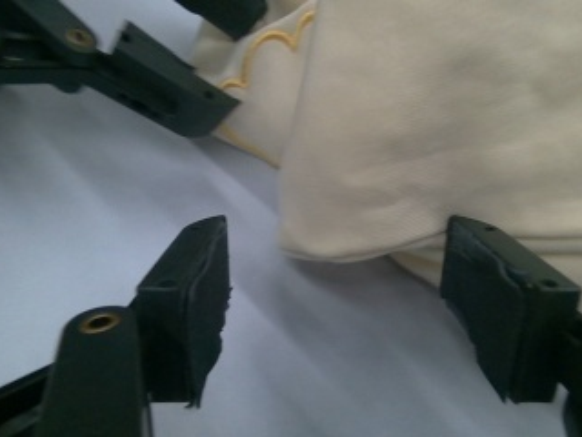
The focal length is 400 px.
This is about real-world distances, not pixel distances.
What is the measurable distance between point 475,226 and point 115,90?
4.39 inches

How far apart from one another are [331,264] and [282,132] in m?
0.051

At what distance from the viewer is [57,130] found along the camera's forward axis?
165mm

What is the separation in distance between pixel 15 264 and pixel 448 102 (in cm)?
13.9

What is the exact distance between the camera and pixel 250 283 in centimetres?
12.9

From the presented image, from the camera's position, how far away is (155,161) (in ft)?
0.518

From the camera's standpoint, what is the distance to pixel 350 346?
118 mm

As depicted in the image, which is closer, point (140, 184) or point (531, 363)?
point (531, 363)

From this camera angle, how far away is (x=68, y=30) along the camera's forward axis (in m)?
0.110

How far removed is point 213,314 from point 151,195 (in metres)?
0.080

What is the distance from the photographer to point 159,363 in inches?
2.68

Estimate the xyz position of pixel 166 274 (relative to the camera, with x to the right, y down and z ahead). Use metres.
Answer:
(-0.022, 0.010, 0.071)

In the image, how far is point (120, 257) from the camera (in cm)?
13.2

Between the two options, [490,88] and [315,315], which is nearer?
[490,88]

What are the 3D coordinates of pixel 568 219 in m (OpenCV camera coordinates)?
(0.073, 0.000, 0.101)

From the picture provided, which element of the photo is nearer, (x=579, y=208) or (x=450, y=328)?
(x=579, y=208)

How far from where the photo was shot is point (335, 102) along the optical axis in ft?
0.352

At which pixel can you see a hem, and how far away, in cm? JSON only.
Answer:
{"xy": [355, 246], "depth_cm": 11.4}
